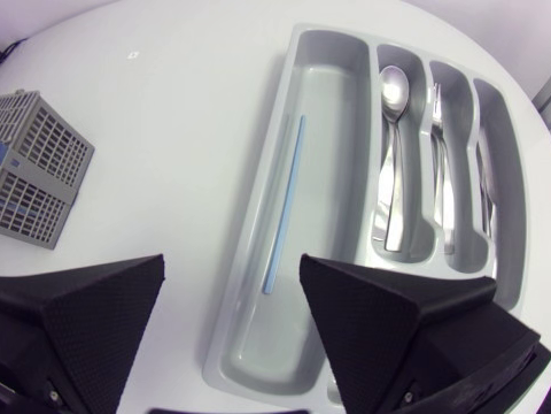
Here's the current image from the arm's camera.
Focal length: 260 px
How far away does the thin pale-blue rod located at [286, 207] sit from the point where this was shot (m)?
The thin pale-blue rod located at [286, 207] sits about 0.231 metres away.
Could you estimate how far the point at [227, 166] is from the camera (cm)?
Around 24.9 centimetres.
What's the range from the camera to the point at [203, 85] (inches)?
The camera is 11.2 inches from the point at [203, 85].
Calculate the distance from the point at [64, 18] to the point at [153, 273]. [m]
Close to 0.894 metres.
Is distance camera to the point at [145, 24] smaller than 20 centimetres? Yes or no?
No
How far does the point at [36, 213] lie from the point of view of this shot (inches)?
Approximately 7.3 inches.
